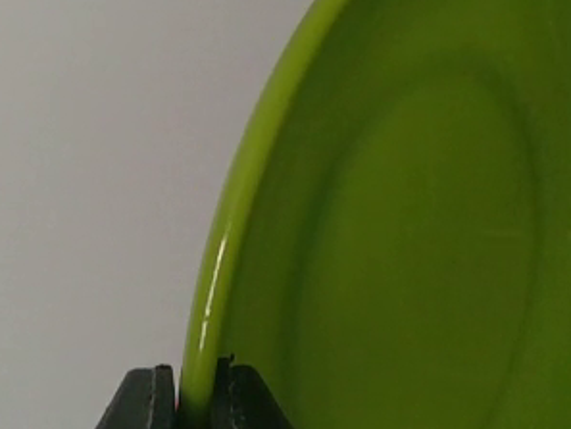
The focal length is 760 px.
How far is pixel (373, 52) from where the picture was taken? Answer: 120 millimeters
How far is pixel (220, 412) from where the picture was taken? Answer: 79 millimeters
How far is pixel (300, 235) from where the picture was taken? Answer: 122 millimeters
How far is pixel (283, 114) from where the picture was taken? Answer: 87 millimeters
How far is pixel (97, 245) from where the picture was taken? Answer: 382 millimeters
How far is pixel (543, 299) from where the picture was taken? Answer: 177 millimeters
